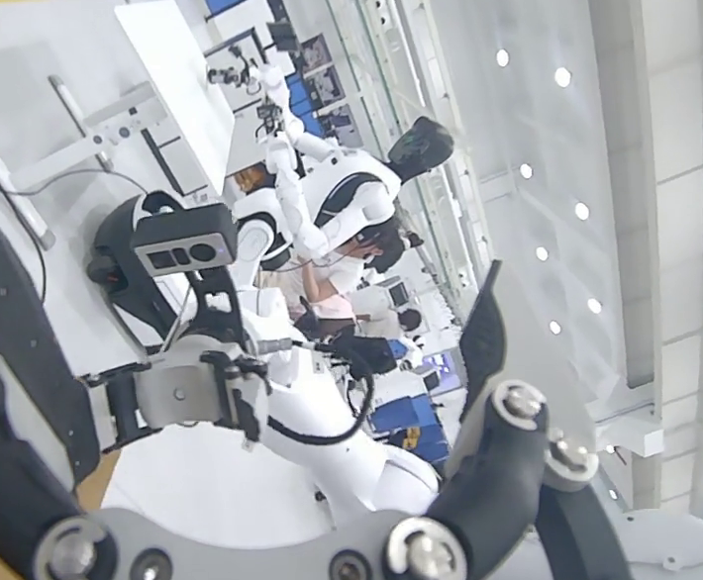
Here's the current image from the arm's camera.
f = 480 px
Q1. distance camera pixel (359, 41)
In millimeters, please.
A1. 6170 mm.

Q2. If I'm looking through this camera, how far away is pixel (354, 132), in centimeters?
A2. 661.3 cm.

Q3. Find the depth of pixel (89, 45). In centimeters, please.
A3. 230.9 cm.

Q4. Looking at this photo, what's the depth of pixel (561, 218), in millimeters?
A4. 7162 mm.

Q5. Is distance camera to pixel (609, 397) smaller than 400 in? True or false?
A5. True.

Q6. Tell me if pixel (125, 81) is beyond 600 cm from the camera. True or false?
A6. False.

